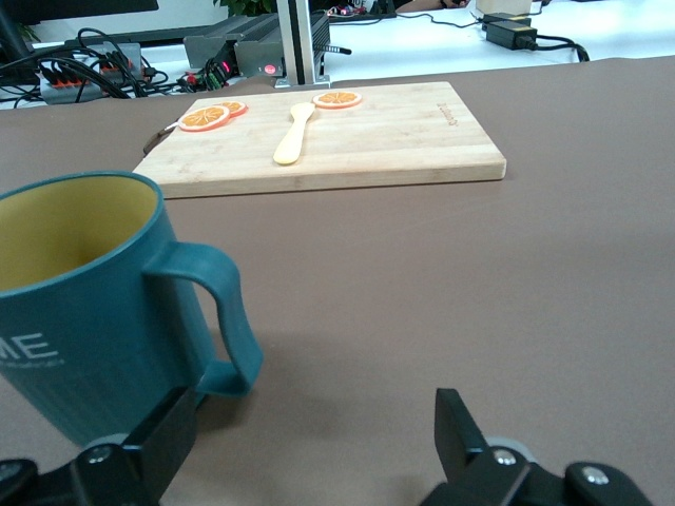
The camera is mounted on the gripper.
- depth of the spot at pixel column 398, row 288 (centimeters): 25
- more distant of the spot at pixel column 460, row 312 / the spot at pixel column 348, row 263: spot at pixel column 348, row 263
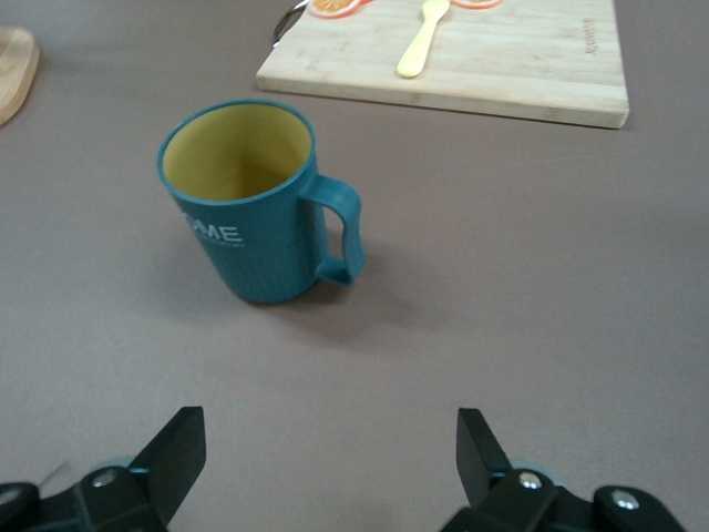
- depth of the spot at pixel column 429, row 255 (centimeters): 29
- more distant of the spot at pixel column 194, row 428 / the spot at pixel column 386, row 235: spot at pixel column 386, row 235
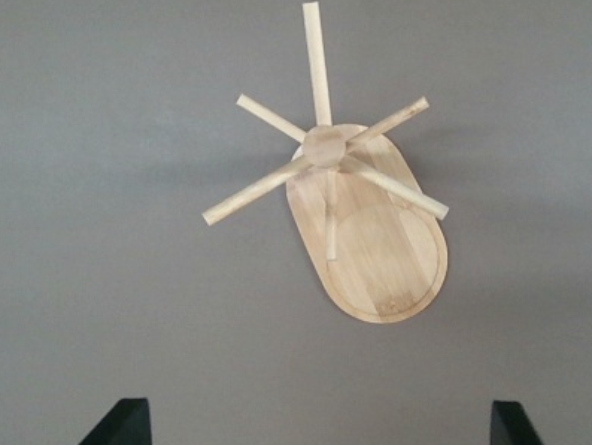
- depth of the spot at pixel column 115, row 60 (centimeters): 63
